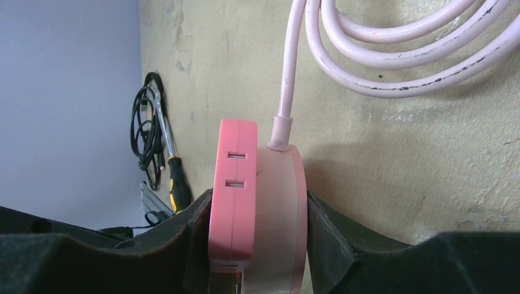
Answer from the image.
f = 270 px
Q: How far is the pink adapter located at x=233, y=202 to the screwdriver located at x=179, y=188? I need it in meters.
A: 0.333
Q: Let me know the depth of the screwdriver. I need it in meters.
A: 0.406
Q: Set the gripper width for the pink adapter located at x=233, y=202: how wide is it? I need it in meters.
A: 0.016
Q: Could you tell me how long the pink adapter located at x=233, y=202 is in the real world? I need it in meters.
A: 0.062
